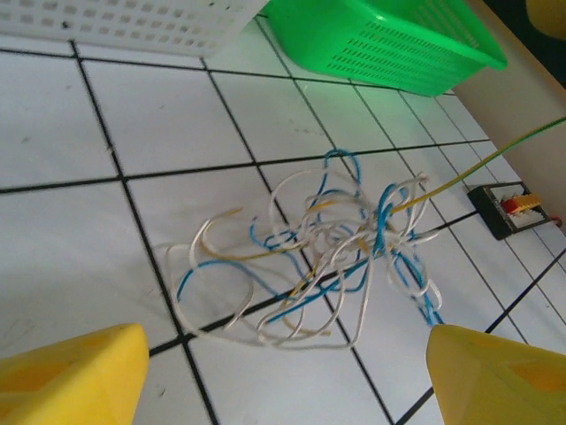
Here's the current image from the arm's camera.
The green basket @ <419, 46>, left or right of the fingertips, and how much?
Answer:
148 mm right
what in-plane offset gets the end effector aligned with the white basket @ <186, 27> in the wrist cam view
Answer:
72 mm left, 82 mm up
What is the depth value of the white basket @ <186, 27>?
Answer:
about 252 mm
What's the image-vertical offset of the green basket @ <419, 46> from the gripper's line in the wrist camera?
Answer:
68 mm up
